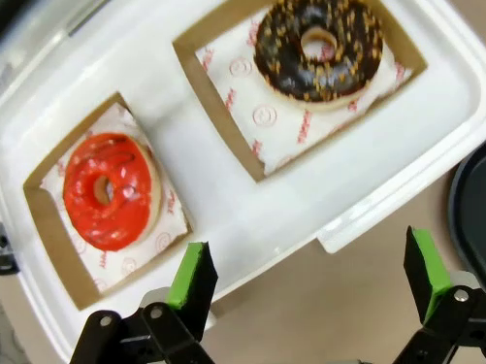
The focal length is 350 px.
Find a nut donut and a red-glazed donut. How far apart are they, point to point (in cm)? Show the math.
Nut donut: at (334, 17), depth ≈ 23.7 cm
Red-glazed donut: at (112, 184), depth ≈ 24.7 cm
Gap in the image plane ≈ 20.6 cm
Depth gap = 24.7 - 23.7 = 1.0 cm
Distance = √(gap in the image plane² + depth gap²) = √(20.6² + 1.0²) = 20.6 cm
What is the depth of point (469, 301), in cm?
8.4
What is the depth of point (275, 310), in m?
0.250
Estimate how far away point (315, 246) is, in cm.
25.3
